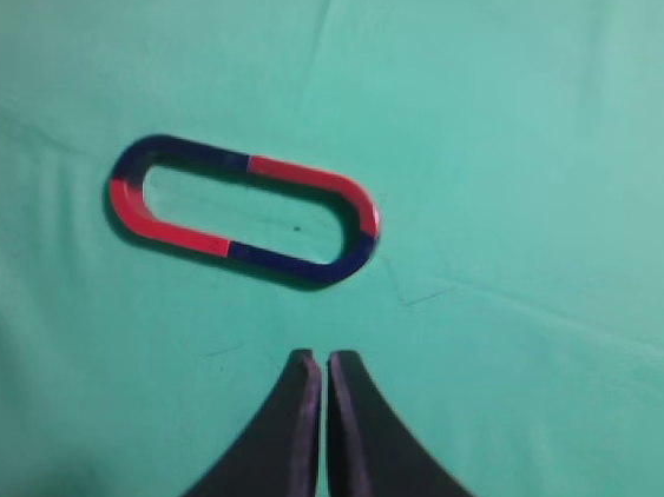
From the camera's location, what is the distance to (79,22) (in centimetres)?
41.7

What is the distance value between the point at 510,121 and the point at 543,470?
222mm

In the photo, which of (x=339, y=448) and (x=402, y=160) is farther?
(x=402, y=160)

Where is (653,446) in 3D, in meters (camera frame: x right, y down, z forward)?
(0.198, 0.122, 0.368)

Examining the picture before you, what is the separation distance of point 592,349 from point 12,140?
429 mm

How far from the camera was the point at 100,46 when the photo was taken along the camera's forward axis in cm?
41.5

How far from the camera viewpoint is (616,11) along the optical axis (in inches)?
14.19

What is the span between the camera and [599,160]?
0.366 meters

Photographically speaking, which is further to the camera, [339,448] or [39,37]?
[39,37]

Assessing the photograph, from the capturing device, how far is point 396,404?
38.9cm

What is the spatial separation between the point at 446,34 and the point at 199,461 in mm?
329

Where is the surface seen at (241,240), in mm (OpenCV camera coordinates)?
(-64, -5, 404)

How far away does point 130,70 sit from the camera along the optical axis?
0.412 m

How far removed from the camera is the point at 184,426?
40.4 centimetres

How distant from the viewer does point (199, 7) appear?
0.400m

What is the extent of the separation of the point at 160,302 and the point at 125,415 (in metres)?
0.080
